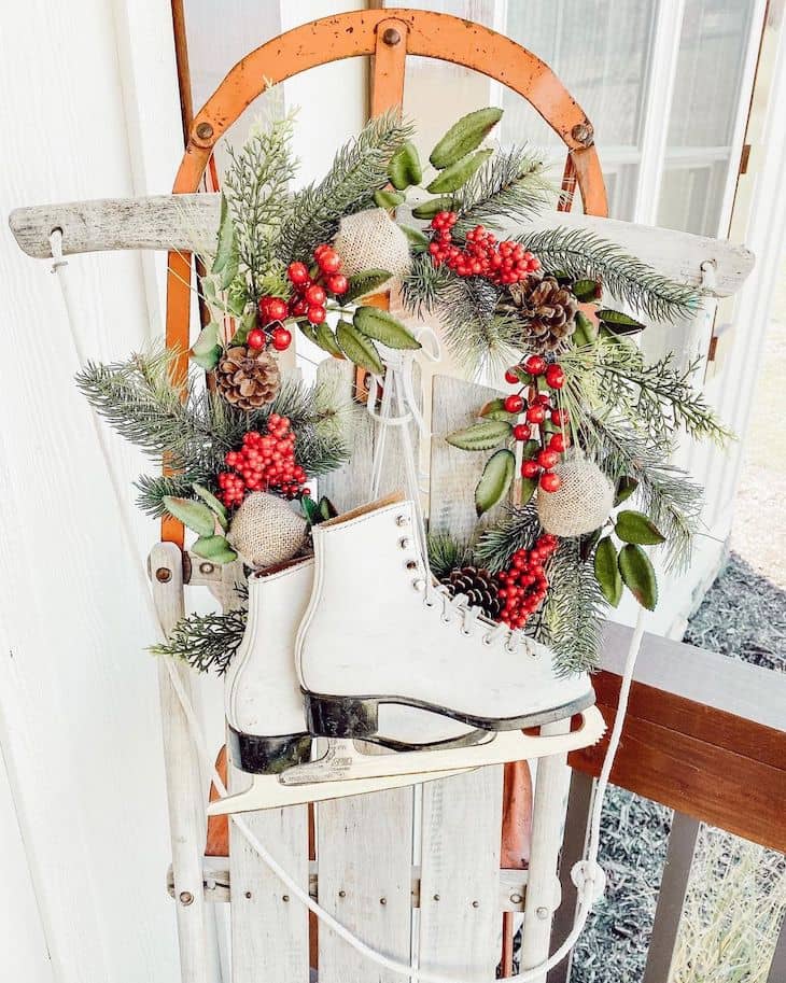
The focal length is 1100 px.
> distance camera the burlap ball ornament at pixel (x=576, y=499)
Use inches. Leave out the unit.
36.2
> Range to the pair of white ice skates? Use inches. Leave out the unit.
37.2
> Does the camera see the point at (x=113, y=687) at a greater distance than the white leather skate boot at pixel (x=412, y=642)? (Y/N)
Y
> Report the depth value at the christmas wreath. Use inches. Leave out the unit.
35.9
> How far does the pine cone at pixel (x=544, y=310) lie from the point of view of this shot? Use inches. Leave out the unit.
34.7
